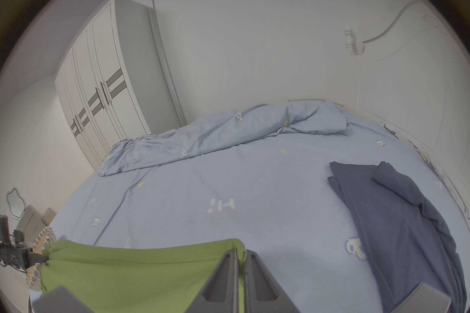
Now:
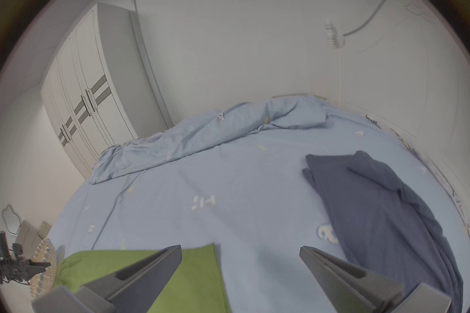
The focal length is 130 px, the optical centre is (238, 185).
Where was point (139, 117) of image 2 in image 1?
[153, 113]
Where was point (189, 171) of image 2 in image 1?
[204, 171]
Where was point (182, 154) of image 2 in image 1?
[197, 152]
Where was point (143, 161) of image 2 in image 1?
[155, 157]
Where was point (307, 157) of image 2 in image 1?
[331, 164]
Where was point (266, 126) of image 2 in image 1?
[285, 129]
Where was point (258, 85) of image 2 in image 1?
[274, 88]
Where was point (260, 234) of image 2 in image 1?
[285, 245]
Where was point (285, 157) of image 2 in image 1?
[308, 163]
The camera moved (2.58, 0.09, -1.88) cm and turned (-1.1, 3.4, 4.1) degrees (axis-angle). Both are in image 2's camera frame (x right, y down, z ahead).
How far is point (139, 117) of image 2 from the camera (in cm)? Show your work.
Match in image 1: (153, 113)
Lens distortion: too large to triangulate
Estimated depth ≈ 90.2 cm
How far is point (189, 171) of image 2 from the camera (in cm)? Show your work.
Match in image 1: (204, 171)
Lens distortion: small
With the camera's turn undone = (204, 171) rotated by (1.1, -3.4, -4.1) degrees = (195, 171)
Parallax in x = 195 − 189 = 6 px, too small to triangulate
Estimated depth ≈ 33.8 cm
